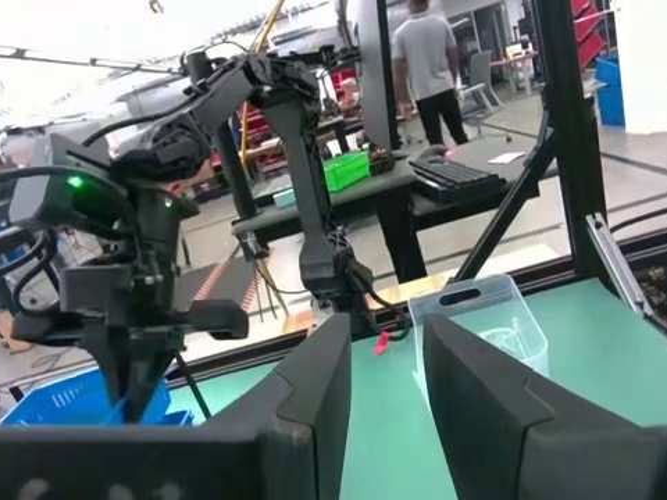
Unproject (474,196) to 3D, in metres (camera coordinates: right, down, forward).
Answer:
(0.313, -0.119, 0.990)

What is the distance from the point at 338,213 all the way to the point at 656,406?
0.732 metres

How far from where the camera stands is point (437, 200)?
40.55 inches

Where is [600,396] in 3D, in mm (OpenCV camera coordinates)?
(280, 153, 458)

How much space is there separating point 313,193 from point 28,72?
496.2 centimetres

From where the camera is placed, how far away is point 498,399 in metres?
0.065

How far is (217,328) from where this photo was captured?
1.228ft

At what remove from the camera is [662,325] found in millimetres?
521

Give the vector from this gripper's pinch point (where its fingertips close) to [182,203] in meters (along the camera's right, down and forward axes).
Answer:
(-0.160, -0.065, 0.333)

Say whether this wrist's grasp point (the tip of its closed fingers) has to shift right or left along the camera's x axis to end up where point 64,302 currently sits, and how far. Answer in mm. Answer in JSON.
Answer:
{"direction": "left", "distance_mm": 211}

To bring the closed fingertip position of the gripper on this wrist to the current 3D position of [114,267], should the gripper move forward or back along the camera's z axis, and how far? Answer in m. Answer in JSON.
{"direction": "forward", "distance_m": 0.232}

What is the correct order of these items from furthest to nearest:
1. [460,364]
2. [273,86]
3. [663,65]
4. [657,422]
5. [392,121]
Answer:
[663,65] > [392,121] > [273,86] > [657,422] > [460,364]

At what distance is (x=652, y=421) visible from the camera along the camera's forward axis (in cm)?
41.2

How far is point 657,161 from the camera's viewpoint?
10.283 ft

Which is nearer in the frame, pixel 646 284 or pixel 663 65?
pixel 646 284

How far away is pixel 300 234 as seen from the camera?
108.5 cm

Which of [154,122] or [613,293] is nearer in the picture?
[154,122]

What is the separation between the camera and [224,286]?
3.478m

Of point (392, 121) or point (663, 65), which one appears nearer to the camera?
point (392, 121)

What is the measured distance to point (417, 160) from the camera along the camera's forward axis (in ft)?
4.409

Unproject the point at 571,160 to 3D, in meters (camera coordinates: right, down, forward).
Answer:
(0.325, -0.122, 0.602)

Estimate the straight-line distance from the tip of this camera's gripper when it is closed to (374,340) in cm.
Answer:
60.1

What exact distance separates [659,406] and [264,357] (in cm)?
54.5

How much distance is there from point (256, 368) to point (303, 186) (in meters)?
0.308

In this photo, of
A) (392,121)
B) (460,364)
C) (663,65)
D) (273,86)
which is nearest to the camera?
(460,364)

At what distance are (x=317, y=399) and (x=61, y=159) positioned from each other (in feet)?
1.233

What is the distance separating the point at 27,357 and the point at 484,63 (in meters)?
4.707
